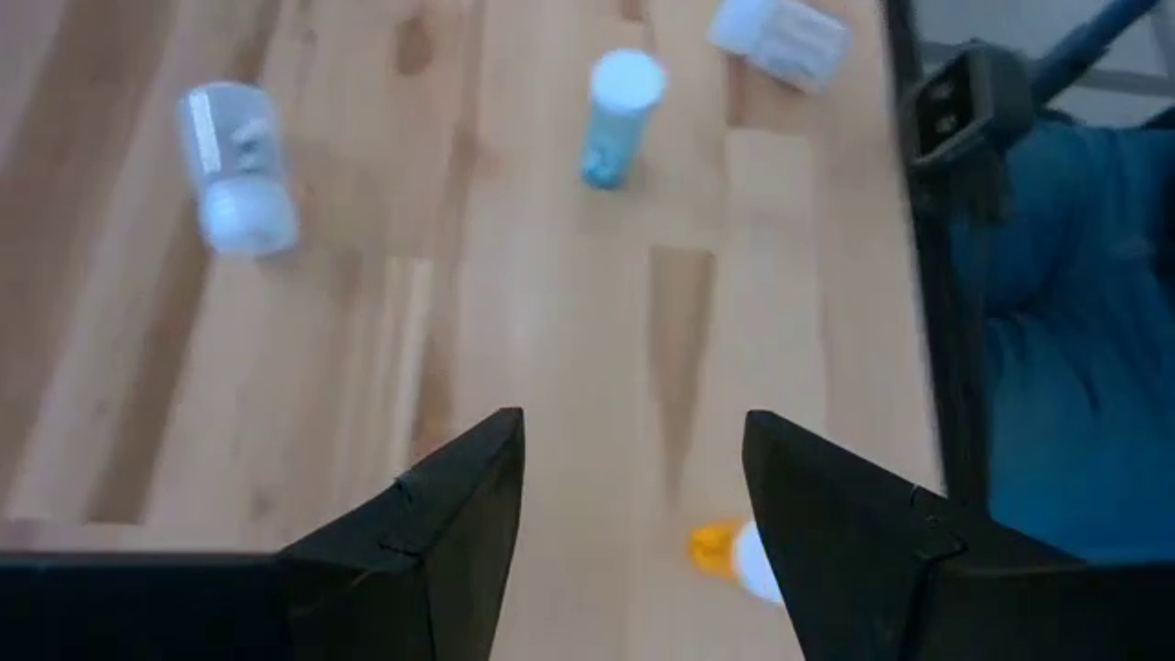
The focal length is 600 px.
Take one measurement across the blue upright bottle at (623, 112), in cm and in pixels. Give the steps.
Physical size ≈ 6.1 cm
Endpoints: (614, 188), (632, 48)
Size in pixels = √((632 - 614)² + (188 - 48)²) = 141 px
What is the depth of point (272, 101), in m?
0.270
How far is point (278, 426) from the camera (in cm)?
23.0
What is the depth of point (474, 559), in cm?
7.2
